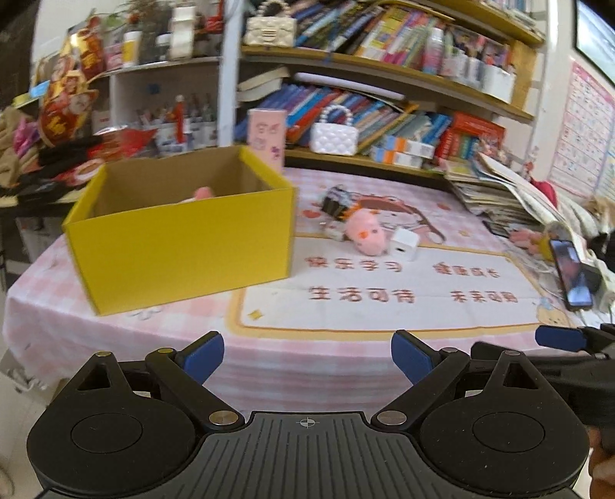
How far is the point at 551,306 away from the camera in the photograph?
0.367m

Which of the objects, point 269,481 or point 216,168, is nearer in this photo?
point 269,481

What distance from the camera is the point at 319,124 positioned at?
69.9cm

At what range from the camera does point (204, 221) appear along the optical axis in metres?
0.259

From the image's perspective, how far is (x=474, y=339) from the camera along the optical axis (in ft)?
0.984

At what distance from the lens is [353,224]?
1.378 ft

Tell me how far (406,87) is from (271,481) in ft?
3.166

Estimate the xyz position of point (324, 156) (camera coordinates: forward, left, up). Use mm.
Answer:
(740, -40, 294)

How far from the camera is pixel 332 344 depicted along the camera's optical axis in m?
0.279

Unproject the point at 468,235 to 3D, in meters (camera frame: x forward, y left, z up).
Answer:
(0.537, -0.334, 0.061)

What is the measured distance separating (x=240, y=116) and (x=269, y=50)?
0.220 meters

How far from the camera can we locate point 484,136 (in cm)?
73.3

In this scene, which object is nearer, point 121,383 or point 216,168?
point 121,383

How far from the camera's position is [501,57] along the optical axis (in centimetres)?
52.8

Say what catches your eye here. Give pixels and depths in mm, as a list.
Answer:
- tabletop (346, 346): 280 mm
- yellow box (185, 246): 264 mm

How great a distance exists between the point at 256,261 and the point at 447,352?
0.252 metres

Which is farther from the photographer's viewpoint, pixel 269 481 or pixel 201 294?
pixel 201 294

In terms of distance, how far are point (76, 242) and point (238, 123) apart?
0.656 metres
